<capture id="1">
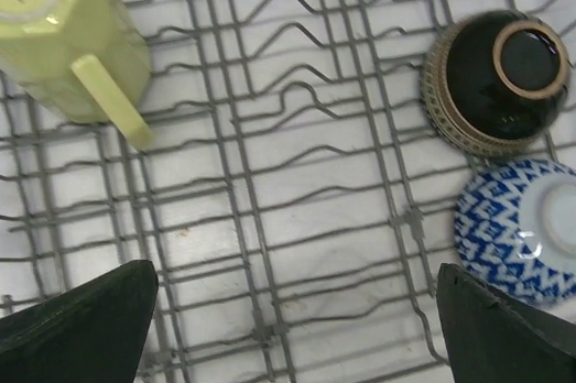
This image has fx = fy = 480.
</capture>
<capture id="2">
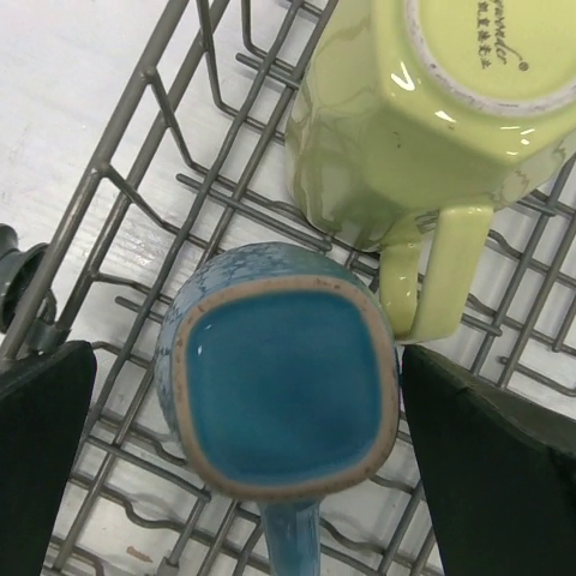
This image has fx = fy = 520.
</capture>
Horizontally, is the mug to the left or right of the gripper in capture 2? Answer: Right.
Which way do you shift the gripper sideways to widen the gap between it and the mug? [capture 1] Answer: Right.
